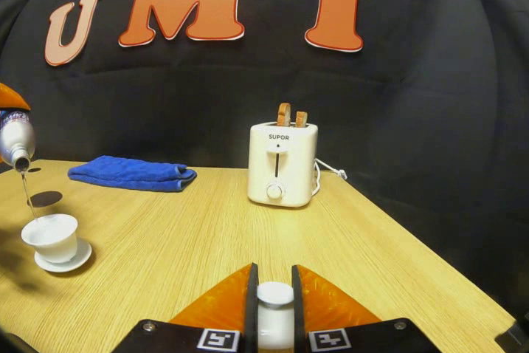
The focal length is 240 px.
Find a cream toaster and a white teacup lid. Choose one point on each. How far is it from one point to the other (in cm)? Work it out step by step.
Cream toaster: pixel (281, 163), depth ≈ 42.7 cm
White teacup lid: pixel (275, 326), depth ≈ 8.7 cm
Offset in the image plane ≈ 9.1 cm
Depth offset = 42.7 - 8.7 = 34.0 cm
Total distance = √(offset in the image plane² + depth offset²) = √(9.1² + 34.0²) = 35.2 cm
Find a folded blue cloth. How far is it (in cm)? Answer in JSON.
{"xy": [131, 174], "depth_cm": 50.8}
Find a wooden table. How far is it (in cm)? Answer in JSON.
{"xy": [211, 241], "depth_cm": 31.1}
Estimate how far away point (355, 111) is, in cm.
63.2
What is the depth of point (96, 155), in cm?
63.4
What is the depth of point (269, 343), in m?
0.074
